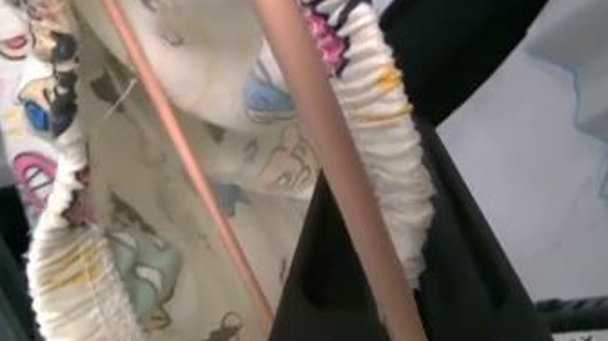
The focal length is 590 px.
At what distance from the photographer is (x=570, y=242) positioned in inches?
52.57

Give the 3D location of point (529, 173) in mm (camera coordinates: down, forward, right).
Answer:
(5, 1348, 530)

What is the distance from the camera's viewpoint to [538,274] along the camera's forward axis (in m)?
1.290

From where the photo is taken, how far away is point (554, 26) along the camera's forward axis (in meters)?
1.331

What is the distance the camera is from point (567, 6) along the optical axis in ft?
4.316

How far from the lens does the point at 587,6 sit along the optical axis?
1245 millimetres

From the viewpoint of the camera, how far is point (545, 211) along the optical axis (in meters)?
1.336

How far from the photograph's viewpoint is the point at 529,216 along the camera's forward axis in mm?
1320

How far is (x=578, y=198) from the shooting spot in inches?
54.02

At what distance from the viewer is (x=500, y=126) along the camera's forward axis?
1.357 m
